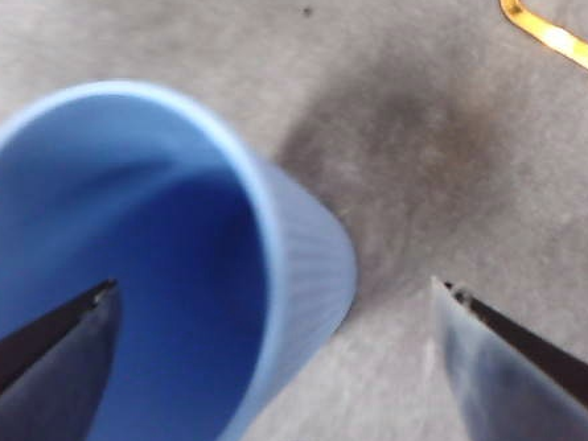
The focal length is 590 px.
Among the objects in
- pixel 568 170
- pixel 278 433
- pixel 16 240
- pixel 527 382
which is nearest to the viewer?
pixel 527 382

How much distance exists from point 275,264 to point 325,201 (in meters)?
0.112

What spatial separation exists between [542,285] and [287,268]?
0.378 ft

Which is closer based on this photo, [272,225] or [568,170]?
[272,225]

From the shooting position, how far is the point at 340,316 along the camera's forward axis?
19.3 cm

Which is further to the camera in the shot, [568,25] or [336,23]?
[336,23]

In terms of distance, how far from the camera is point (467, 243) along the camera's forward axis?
19.8cm

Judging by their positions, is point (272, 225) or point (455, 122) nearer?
point (272, 225)

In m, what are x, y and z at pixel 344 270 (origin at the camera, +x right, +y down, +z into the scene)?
(0.015, 0.015, 0.183)

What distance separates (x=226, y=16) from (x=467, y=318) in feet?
0.538

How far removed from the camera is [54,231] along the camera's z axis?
0.156 m

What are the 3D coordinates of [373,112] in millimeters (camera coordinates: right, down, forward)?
(28, -39, 211)

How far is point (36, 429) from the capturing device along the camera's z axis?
0.095 m

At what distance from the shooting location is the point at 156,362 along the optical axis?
6.62 inches

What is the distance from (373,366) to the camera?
0.206 metres

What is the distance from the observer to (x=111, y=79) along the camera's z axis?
0.816 feet

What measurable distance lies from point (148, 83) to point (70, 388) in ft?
0.535

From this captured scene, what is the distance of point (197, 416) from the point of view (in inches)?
5.82

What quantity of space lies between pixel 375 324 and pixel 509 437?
10.2 centimetres

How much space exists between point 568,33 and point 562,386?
13.9 centimetres

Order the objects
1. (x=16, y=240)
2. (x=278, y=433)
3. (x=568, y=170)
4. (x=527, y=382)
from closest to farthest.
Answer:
(x=527, y=382), (x=16, y=240), (x=568, y=170), (x=278, y=433)

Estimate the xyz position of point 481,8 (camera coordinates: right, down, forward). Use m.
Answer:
(0.064, -0.073, 0.201)

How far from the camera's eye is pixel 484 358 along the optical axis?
113 millimetres
